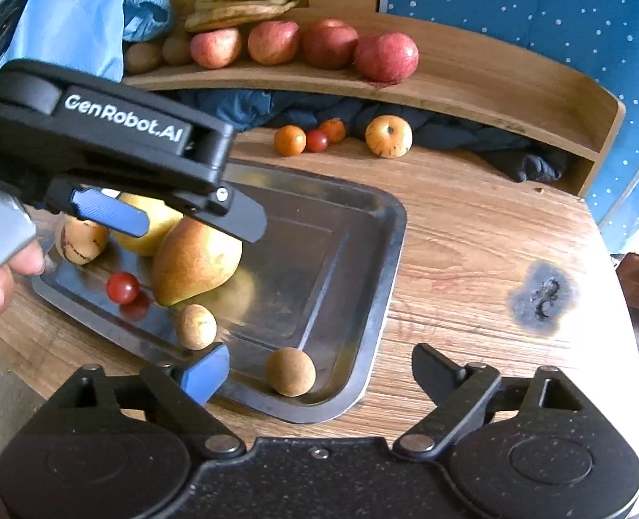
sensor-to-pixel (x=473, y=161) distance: 0.34 metres
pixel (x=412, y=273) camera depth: 0.24 metres
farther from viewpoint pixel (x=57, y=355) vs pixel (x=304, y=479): Pixel (x=57, y=355)
